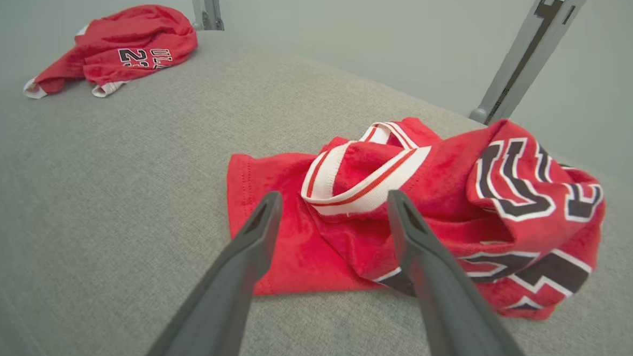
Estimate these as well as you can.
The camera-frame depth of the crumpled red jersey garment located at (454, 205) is 14.3 cm.
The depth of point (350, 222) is 18.7 cm.
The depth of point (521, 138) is 13.5 cm.
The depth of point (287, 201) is 20.7 cm.
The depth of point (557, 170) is 13.6 cm.
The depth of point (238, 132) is 28.5 cm.
